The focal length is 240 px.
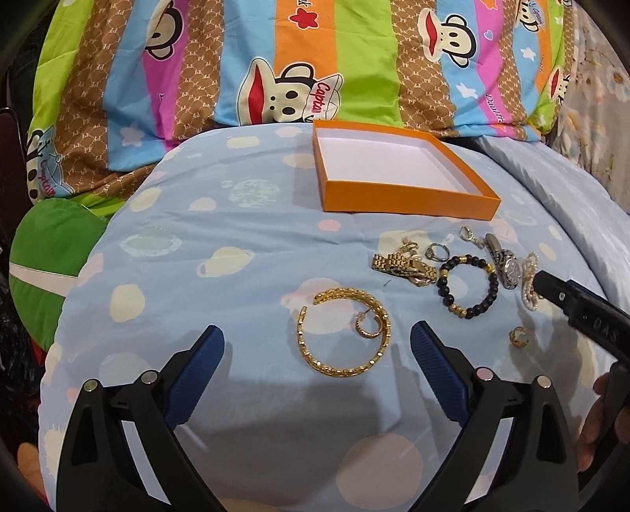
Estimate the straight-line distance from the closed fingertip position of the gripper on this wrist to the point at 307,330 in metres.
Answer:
0.017

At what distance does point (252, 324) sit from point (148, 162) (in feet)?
1.559

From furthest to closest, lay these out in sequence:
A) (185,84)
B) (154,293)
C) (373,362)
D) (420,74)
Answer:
(420,74), (185,84), (154,293), (373,362)

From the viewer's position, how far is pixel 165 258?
0.568 feet

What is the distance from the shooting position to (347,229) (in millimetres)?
205

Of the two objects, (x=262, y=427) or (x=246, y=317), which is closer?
(x=262, y=427)

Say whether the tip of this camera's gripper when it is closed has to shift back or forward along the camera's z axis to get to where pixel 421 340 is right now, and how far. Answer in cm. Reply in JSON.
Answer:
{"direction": "back", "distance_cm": 2.9}

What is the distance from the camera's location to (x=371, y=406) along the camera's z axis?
11.2cm

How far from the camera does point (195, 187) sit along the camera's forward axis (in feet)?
0.797

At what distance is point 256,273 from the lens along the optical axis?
16.9 cm

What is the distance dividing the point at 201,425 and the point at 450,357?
12.7cm

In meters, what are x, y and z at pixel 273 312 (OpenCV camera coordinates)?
(-0.026, 0.036, 0.150)

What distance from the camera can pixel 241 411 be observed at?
10.6 centimetres

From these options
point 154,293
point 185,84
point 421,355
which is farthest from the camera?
point 185,84

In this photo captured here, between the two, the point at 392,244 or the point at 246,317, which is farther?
the point at 392,244

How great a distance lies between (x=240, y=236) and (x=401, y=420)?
0.580 feet

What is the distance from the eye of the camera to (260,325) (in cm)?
14.2

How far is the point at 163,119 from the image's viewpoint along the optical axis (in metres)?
0.394

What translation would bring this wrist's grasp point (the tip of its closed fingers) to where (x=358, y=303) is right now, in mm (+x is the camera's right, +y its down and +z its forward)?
(29, -3, 27)

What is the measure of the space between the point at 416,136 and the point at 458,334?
0.345 metres

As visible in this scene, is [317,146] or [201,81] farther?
[201,81]

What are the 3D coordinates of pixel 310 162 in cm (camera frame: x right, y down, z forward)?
(-0.5, -11.6, 28.8)

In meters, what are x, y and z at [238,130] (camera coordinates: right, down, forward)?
(-0.136, -0.224, 0.378)

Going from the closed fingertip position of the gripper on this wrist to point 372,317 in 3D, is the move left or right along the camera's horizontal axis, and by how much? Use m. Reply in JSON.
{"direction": "right", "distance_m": 0.037}

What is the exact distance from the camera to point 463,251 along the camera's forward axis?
0.194 meters

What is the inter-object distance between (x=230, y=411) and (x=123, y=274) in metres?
0.144

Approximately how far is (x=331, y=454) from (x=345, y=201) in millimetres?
193
